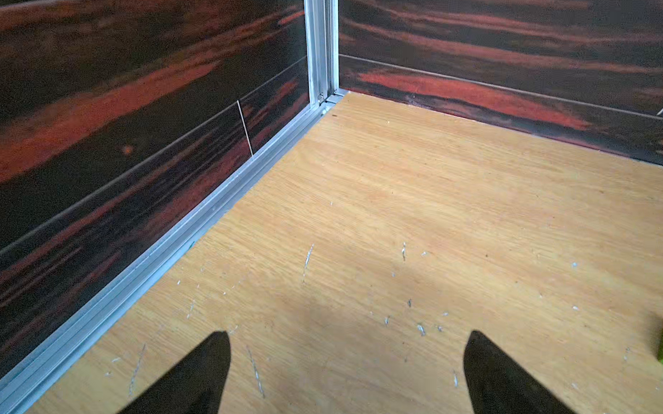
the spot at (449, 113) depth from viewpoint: 39.8 cm
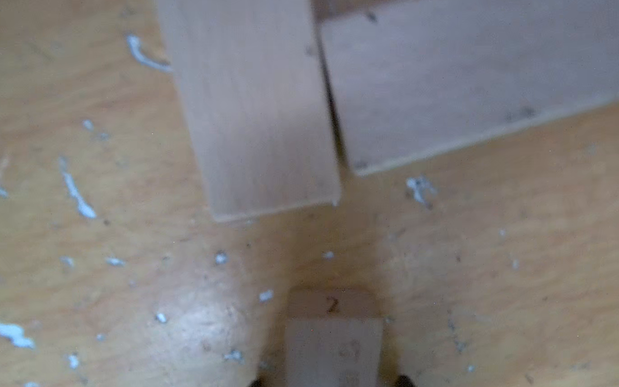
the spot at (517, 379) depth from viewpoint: 9.2 cm
